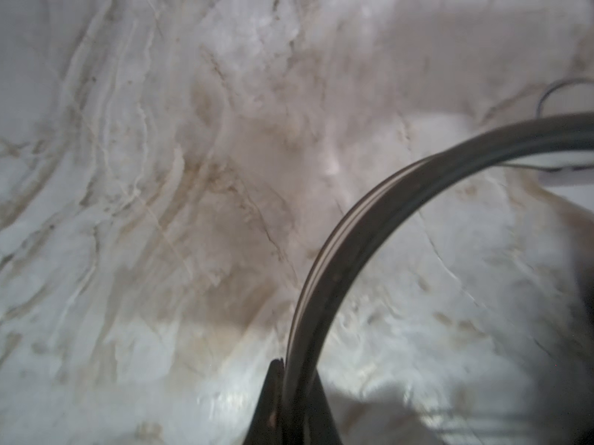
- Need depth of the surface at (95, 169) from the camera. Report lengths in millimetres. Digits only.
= 108
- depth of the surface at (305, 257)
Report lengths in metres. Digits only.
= 0.113
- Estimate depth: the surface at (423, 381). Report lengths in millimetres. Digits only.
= 117
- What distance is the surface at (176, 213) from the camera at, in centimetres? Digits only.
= 11.0
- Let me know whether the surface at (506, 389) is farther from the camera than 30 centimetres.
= No
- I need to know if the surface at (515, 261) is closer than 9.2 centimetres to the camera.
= No
